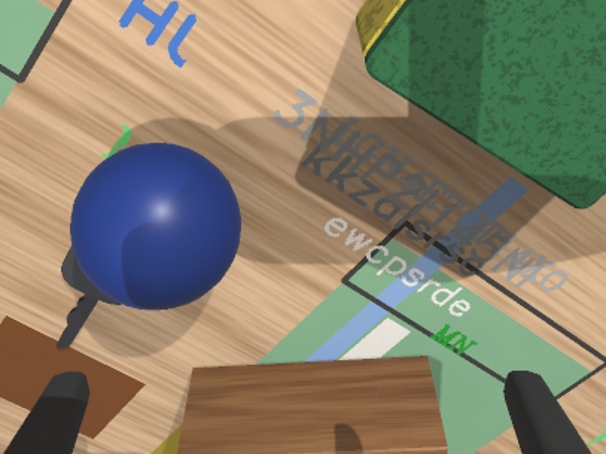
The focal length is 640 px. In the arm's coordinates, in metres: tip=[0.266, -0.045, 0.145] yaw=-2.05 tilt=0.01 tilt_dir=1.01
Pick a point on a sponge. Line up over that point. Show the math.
Sponge: pixel (569, 34)
Spot straight below the gripper: (298, 156)
Gap right in the picture: about 0.057 m
Gap up in the picture: about 0.049 m
Picture right, in the arm's axes = (cos(yaw), sin(yaw)) = (cos(-2.05), sin(-2.05)) = (-0.461, -0.887)
Picture up, in the arm's axes = (-sin(yaw), cos(yaw)) = (0.887, -0.461)
Move = gap right * picture right + gap up * picture up = 0.057 * (-0.461, -0.887) + 0.049 * (0.887, -0.461) = (0.017, -0.073) m
Goal = tip + move = (0.266, -0.045) + (0.017, -0.073) = (0.283, -0.118) m
Length of the move = sqrt(0.017^2 + (-0.073)^2) = 0.075 m
Already lined up (within 0.02 m)? 0.075 >= 0.02, so no
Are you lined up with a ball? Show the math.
Ball: pixel (155, 227)
Spot straight below the gripper: (298, 156)
Gap right in the picture: about -0.034 m
Gap up in the picture: about 0.003 m
Picture right, in the arm's axes = (cos(yaw), sin(yaw)) = (cos(-2.05), sin(-2.05)) = (-0.461, -0.887)
Picture up, in the arm's axes = (-sin(yaw), cos(yaw)) = (0.887, -0.461)
Move = gap right * picture right + gap up * picture up = -0.034 * (-0.461, -0.887) + 0.003 * (0.887, -0.461) = (0.018, 0.029) m
Goal = tip + move = (0.266, -0.045) + (0.018, 0.029) = (0.284, -0.016) m
Length of the move = sqrt(0.018^2 + 0.029^2) = 0.034 m
Lined up (within 0.02 m)? 0.034 >= 0.02, so no
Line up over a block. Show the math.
Block: pixel (314, 408)
Spot straight below the gripper: (298, 156)
Gap right in the picture: about 0.006 m
Gap up in the picture: about -0.086 m
Picture right, in the arm's axes = (cos(yaw), sin(yaw)) = (cos(-2.05), sin(-2.05)) = (-0.461, -0.887)
Picture up, in the arm's axes = (-sin(yaw), cos(yaw)) = (0.887, -0.461)
Move = gap right * picture right + gap up * picture up = 0.006 * (-0.461, -0.887) + (-0.086) * (0.887, -0.461) = (-0.079, 0.034) m
Goal = tip + move = (0.266, -0.045) + (-0.079, 0.034) = (0.187, -0.011) m
Length of the move = sqrt((-0.079)^2 + 0.034^2) = 0.086 m
Already lined up (within 0.02 m)? 0.086 >= 0.02, so no
